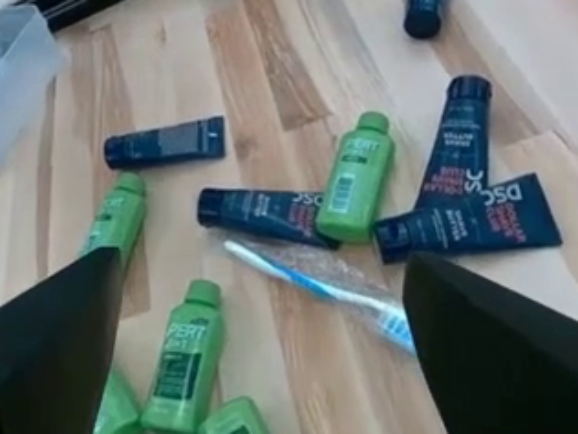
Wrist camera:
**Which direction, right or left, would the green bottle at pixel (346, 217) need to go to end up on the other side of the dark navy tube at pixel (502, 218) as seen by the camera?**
right

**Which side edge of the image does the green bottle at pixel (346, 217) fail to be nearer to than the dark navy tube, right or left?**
right

